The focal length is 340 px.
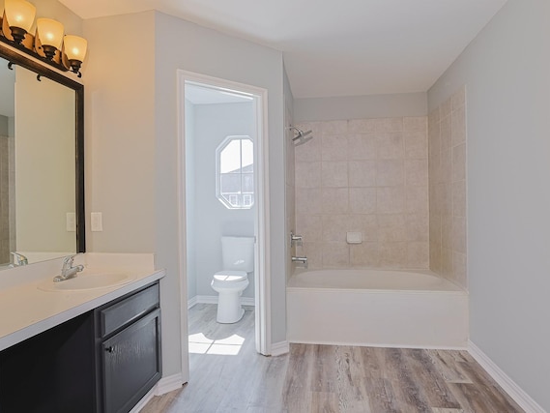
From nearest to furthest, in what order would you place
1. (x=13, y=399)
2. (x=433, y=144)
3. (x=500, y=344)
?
1. (x=13, y=399)
2. (x=500, y=344)
3. (x=433, y=144)

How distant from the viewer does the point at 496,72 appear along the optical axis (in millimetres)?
2210

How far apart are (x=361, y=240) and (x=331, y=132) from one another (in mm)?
1255

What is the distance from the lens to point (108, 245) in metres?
2.16

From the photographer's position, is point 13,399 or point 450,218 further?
point 450,218

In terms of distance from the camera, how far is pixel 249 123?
4.03m

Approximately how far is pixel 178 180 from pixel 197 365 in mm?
1384

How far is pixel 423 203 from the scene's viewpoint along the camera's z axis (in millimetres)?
3709

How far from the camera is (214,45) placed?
7.68 feet

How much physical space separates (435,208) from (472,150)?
99 cm

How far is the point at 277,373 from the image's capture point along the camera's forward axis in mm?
2365

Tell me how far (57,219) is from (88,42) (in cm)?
115

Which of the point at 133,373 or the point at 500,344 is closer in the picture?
the point at 133,373

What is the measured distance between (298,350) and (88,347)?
5.52 feet

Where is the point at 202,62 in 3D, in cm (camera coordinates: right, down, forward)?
(-49, -98, 229)

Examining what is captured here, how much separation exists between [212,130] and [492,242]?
3079 millimetres

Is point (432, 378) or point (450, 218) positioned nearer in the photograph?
point (432, 378)

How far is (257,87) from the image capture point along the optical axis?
2.54 meters

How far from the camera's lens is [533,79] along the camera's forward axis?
181 cm

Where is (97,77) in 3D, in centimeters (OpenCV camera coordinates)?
(-114, -82, 217)

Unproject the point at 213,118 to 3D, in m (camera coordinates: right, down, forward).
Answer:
(-0.74, -1.06, 4.06)

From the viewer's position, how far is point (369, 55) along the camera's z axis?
2.81 meters

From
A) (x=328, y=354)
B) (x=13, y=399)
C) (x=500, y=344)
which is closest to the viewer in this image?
(x=13, y=399)
